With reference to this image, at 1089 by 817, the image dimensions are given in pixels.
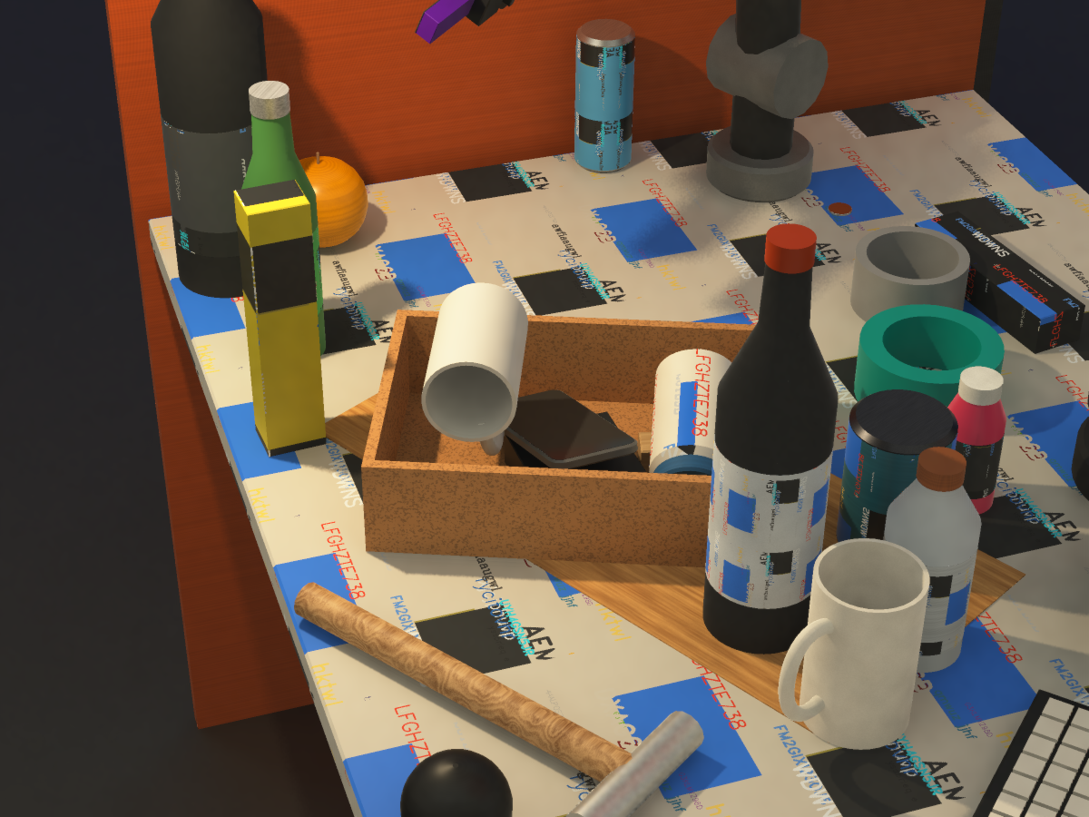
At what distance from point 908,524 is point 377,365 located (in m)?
0.515

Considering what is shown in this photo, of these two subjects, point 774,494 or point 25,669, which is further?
point 25,669

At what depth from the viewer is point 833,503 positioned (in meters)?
1.522

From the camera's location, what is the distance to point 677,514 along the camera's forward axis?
4.711 ft

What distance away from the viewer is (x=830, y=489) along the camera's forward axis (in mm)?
1536

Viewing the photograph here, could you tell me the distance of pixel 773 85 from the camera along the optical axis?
71.09 inches

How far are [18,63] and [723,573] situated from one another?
8.183ft

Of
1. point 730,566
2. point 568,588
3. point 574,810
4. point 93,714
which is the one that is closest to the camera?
point 574,810

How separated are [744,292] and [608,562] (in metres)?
0.379

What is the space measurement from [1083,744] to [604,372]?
1.585 feet

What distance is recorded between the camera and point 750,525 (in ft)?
4.360

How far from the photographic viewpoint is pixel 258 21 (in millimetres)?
1639

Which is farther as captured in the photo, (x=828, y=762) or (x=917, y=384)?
(x=917, y=384)

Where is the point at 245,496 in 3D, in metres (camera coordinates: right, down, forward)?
(-0.222, 0.065, 1.541)

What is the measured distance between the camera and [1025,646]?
4.587 ft

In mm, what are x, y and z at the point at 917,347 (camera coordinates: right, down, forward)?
(298, -49, 1659)

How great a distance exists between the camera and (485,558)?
4.822ft

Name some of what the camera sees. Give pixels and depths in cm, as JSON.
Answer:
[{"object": "box", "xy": [1013, 289], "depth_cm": 170.0}]
